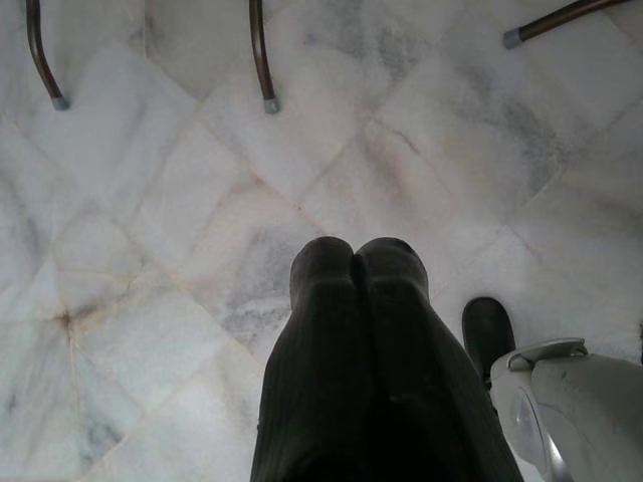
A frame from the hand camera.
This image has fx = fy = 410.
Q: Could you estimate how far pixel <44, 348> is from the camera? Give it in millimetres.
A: Looks like 795 mm.
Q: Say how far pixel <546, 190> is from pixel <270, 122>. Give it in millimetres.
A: Close to 449 mm.
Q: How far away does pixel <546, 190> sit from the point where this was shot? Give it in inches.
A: It's roughly 23.6 in from the lens.
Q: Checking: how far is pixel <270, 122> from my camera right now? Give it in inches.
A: The camera is 27.3 in from pixel <270, 122>.
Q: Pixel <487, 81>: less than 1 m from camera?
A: Yep.
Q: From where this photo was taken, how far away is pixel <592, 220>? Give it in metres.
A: Estimated at 0.584 m.
